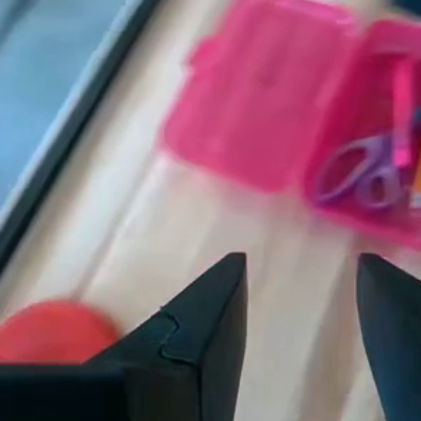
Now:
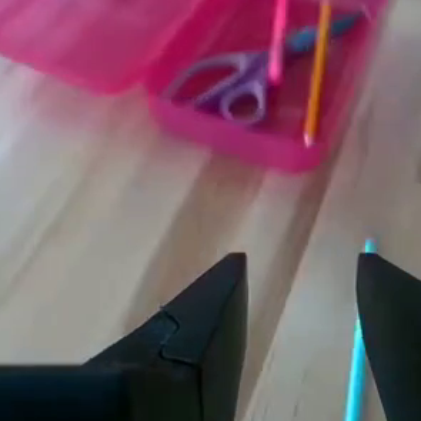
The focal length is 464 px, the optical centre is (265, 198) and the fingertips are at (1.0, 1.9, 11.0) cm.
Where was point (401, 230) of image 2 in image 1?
out of view
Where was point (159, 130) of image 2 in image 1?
[312, 217]
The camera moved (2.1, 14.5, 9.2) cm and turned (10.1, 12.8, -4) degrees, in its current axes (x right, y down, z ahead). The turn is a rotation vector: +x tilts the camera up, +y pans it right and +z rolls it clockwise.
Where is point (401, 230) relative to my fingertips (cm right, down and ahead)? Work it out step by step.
In image 1: out of view, so can't triangulate
Estimated depth ≈ 31.1 cm
Right of the camera = (x - centre x) · depth / focal length = (401 - 265) · 31.1 / 464 = 9.1 cm
Down from the camera = (y - centre y) · depth / focal length = (230 - 198) · 31.1 / 464 = 2.1 cm
From the fingertips = (right, down, depth) - fingertips = (9.1, 2.1, 31.1) - (1.0, 1.9, 11.0) = (8.1, 0.2, 20.1) cm
Between the fingers? no
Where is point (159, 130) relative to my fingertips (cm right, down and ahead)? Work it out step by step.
In image 1: (312, 217)
Lens distortion: small
With the camera's turn undone = (312, 217) rotated by (-10.1, -12.8, 4) degrees = (203, 301)
Parallax in y = 301 - 130 = 171 px
Pixels from centre = 301 - 198 = 103 px
Depth = (focal length · move down - pixels from centre · move ahead) / parallax = (464 · 14.5 - 103 · 9.2) / 171 = (6728 - 947.6) / 171 = 5780.4 / 171 = 33.8 cm
Right of the camera = (x - centre x) · depth / focal length = (159 - 265) · 33.8 / 464 = -7.7 cm
Down from the camera = (y - centre y) · depth / focal length = (130 - 198) · 33.8 / 464 = -5.0 cm
From the fingertips = (right, down, depth) - fingertips = (-7.7, -5.0, 33.8) - (1.0, 1.9, 11.0) = (-8.7, -6.9, 22.8) cm
Between the fingers? no
